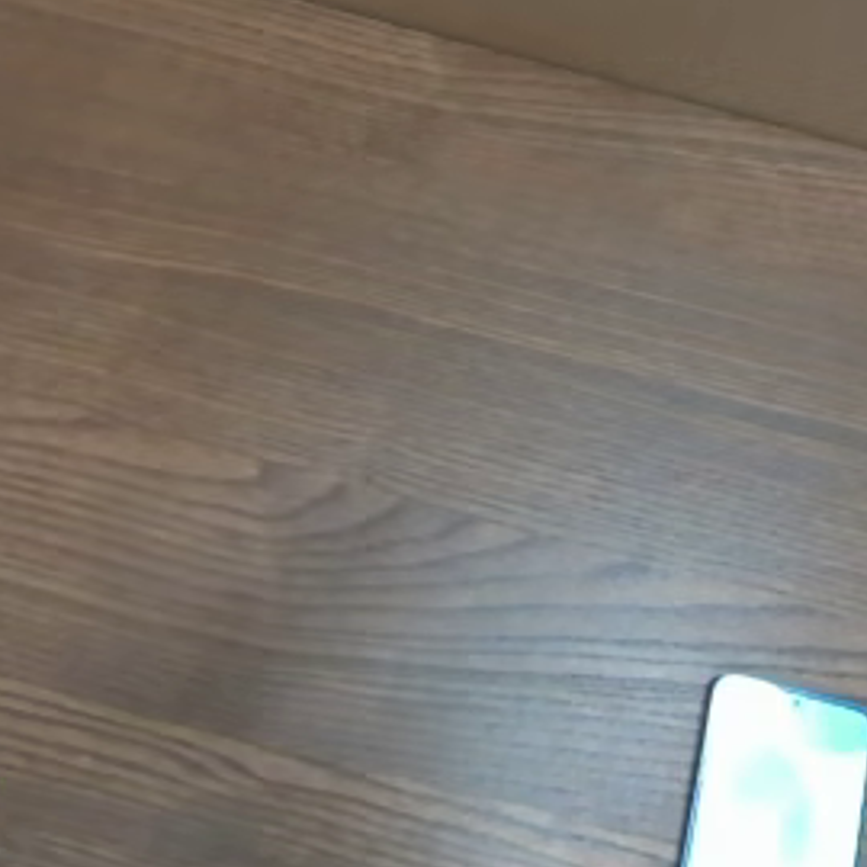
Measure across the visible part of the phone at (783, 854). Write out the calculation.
Actual size ≈ 7.7 cm
Endpoints: (684, 838), (855, 866)
Size in the image = √((855 − 684)² + (866 − 838)²) = 173 px
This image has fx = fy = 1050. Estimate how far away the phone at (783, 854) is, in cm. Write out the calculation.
Distance from the camera = focal length × actual size / size in the image = 1050 × 7.7 / 173 = 46.7 cm
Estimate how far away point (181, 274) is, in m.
0.515
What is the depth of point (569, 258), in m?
0.536
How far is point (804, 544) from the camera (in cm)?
50.0
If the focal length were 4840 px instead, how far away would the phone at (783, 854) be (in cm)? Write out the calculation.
Distance from the camera = focal length × actual size / size in the image = 4840 × 7.7 / 173 = 215.4 cm
